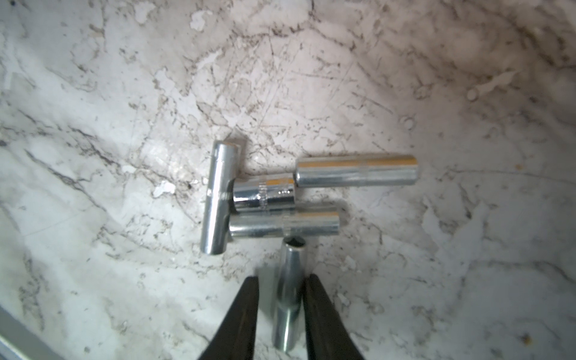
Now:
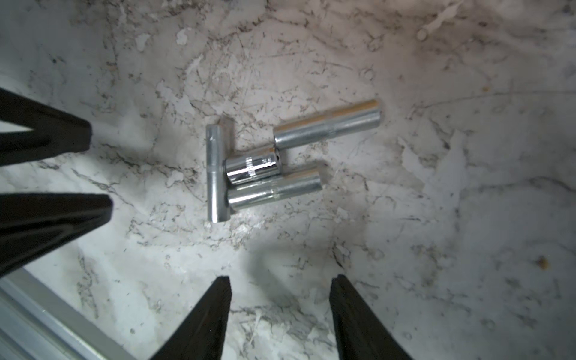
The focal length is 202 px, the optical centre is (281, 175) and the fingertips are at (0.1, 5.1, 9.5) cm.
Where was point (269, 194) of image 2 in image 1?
[278, 229]
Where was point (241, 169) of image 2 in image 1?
[250, 196]
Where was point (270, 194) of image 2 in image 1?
[279, 230]
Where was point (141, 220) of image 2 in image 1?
[114, 229]
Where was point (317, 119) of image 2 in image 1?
[349, 164]
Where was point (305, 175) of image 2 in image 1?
[324, 217]
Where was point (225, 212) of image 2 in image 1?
[222, 241]
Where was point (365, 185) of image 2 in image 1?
[379, 238]
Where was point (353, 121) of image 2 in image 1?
[388, 175]
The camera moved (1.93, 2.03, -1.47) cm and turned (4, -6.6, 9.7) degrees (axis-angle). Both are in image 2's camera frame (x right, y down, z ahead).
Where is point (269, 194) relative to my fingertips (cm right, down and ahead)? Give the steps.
Same point in image 1: (278, 229)
Lens distortion: small
Corrected for the turn = (278, 229) rotated by (-4, 6.6, -9.7) degrees = (312, 243)
Shift in y = 243 - 194 = 49 px
Pixels from centre = 243 - 175 = 68 px
Depth = (focal length * move down - pixels from centre * move ahead) / shift = (202 * 2.03 - 68 * (-1.47)) / 49 = (410.06 - (-99.96)) / 49 = 510.02 / 49 = 10.4 cm
Right of the camera = (x - centre x) * depth / focal length = (269 - 281) * 10.4 / 202 = -0.6 cm
Down from the camera = (y - centre y) * depth / focal length = (194 - 175) * 10.4 / 202 = 1.0 cm
From the fingertips = (right, down, depth) - fingertips = (-0.6, 1.0, 10.4) - (0.1, 5.1, 9.5) = (-0.7, -4.1, 0.9) cm
Would the fingertips close on that exact spot? no
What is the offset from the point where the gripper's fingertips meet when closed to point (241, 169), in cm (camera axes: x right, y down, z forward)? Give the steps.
Same point in image 1: (250, 196)
Lens distortion: small
Corrected for the turn = (250, 196) rotated by (-4, 6.6, -9.7) degrees = (278, 213)
Shift in y = 213 - 169 = 44 px
Pixels from centre = 213 - 175 = 38 px
Depth = (focal length * move down - pixels from centre * move ahead) / shift = (202 * 2.03 - 38 * (-1.47)) / 44 = (410.06 - (-55.86)) / 44 = 465.92 / 44 = 10.6 cm
Right of the camera = (x - centre x) * depth / focal length = (241 - 281) * 10.6 / 202 = -2.1 cm
Down from the camera = (y - centre y) * depth / focal length = (169 - 175) * 10.6 / 202 = -0.3 cm
From the fingertips = (right, down, depth) - fingertips = (-2.1, -0.3, 10.6) - (0.1, 5.1, 9.5) = (-2.2, -5.4, 1.1) cm
Would the fingertips close on that exact spot? no
